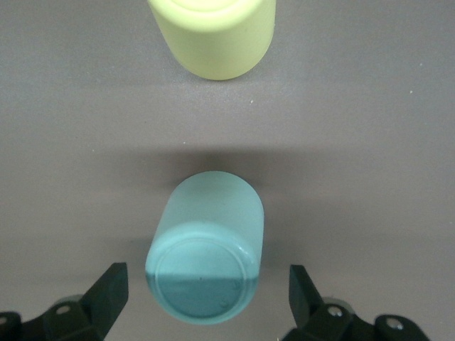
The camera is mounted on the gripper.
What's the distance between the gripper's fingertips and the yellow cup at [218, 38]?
0.127 meters.
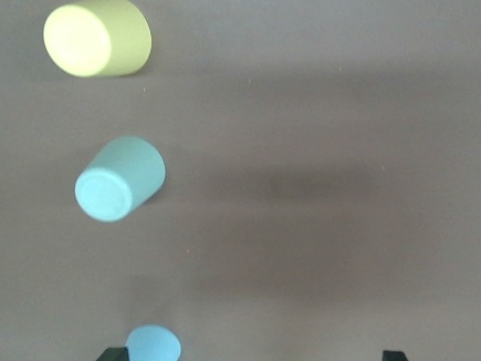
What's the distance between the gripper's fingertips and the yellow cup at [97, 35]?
0.312 meters.
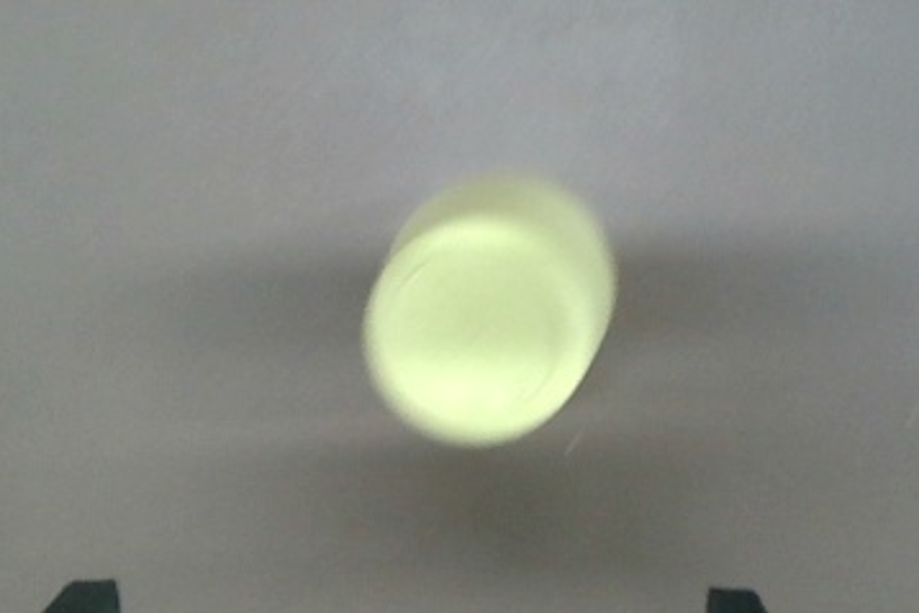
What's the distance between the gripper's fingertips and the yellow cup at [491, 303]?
0.094 meters.
